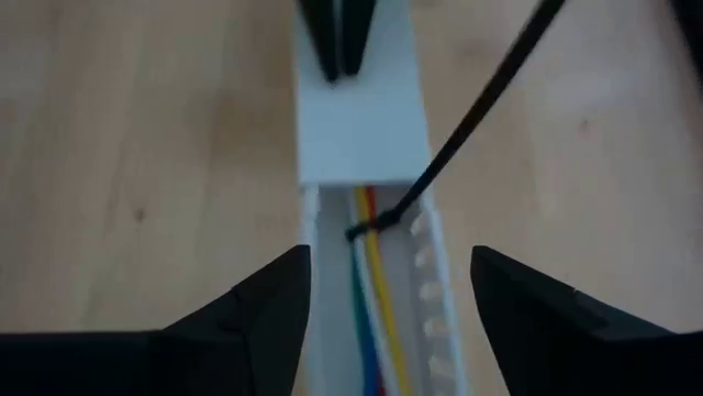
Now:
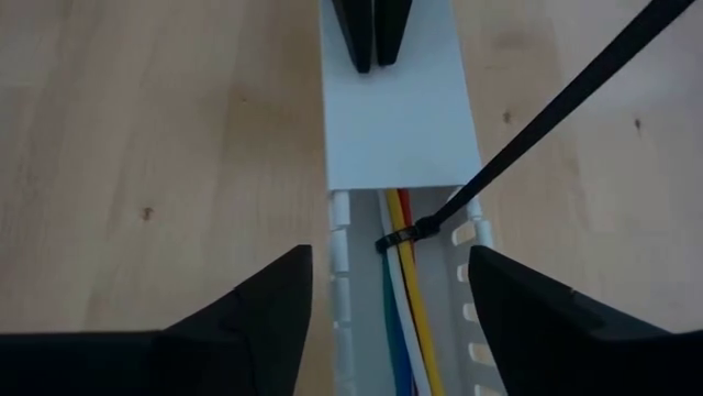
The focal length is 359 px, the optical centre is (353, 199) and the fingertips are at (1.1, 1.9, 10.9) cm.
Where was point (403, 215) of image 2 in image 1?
[369, 208]
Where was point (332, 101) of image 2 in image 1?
[305, 106]
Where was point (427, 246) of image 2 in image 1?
[391, 237]
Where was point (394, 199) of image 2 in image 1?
[362, 194]
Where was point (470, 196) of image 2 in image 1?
[421, 189]
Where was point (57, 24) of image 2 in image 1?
[49, 37]
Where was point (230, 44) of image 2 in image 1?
[214, 56]
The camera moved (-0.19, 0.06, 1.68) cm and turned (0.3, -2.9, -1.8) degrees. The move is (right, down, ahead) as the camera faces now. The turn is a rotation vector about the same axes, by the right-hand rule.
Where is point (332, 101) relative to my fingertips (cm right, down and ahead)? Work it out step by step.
Same point in image 1: (305, 106)
Lens distortion: small
With the camera's turn undone = (305, 106) rotated by (-0.3, 2.9, 1.8) degrees = (326, 107)
Disparity in x = 326 - 332 = -6 px, too small to triangulate
Depth: about 11.8 cm
Right of the camera = (x - centre x) * depth / focal length = (332 - 353) * 11.8 / 359 = -0.7 cm
Down from the camera = (y - centre y) * depth / focal length = (101 - 199) * 11.8 / 359 = -3.2 cm
Offset = (right, down, depth) - fingertips = (-0.7, -3.2, 11.8) - (1.1, 1.9, 10.9) = (-1.8, -5.1, 0.9) cm
Would the fingertips close on that exact spot? no
